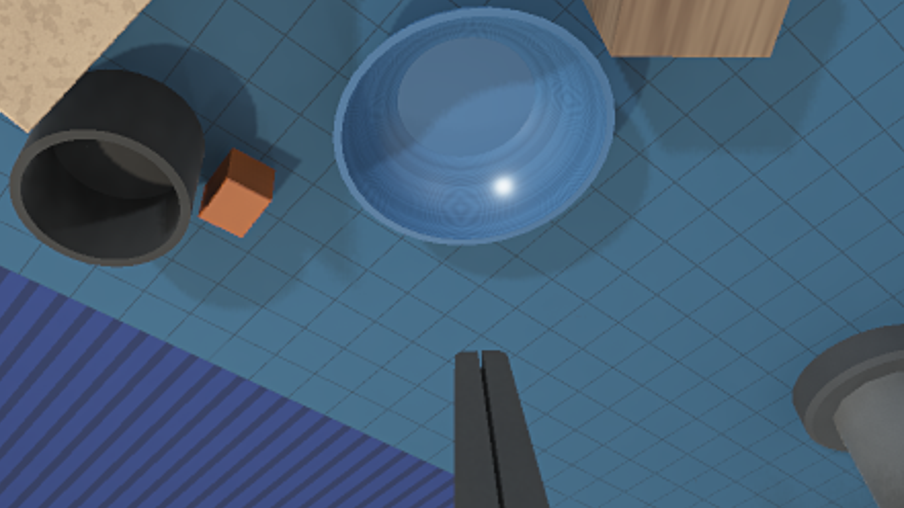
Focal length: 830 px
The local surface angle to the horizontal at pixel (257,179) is 89 degrees.
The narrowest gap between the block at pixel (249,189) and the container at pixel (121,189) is 0.6 cm.
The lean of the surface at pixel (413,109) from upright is 90 degrees.
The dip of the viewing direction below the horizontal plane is 48 degrees.
